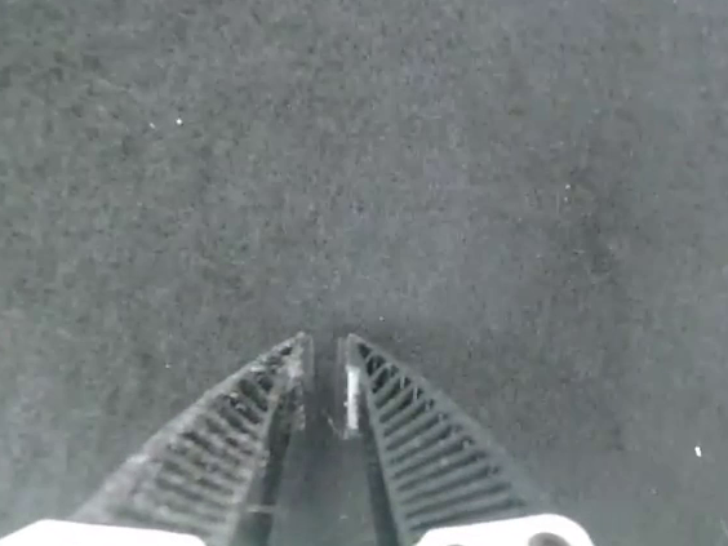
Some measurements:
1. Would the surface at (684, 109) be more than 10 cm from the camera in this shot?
Yes.
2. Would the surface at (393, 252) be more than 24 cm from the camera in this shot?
No.
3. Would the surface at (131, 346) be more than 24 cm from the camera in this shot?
No.
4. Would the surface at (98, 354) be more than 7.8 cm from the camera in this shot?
Yes.
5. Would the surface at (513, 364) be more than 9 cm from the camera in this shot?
Yes.
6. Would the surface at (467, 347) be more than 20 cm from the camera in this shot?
No.
